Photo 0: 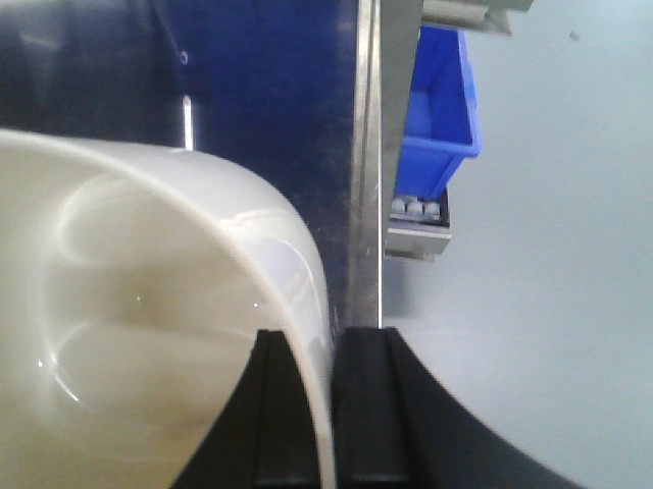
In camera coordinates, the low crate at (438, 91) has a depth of 47.4 inches.
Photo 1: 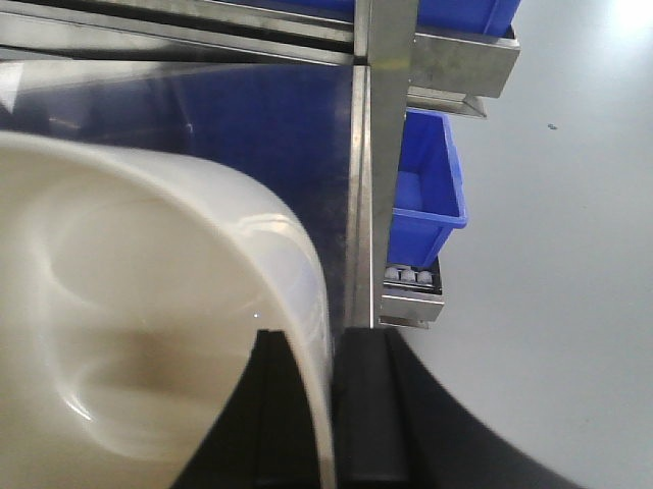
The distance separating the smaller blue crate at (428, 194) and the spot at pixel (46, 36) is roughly 34.8 inches.
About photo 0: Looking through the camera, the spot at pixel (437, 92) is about 47.6 inches away.
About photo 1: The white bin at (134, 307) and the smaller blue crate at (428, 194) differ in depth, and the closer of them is the white bin.
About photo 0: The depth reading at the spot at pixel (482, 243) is 45.9 inches.
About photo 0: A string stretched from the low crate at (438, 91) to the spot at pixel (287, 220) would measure 45.5 inches.
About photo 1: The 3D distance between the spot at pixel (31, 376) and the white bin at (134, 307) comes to 1.5 inches.
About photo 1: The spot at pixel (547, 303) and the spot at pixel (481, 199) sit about 15.0 inches from each other.
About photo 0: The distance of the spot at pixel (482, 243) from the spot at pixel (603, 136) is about 19.1 inches.
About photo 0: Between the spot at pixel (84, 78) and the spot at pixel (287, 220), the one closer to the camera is the spot at pixel (287, 220).
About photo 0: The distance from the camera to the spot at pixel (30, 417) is 6.2 inches.
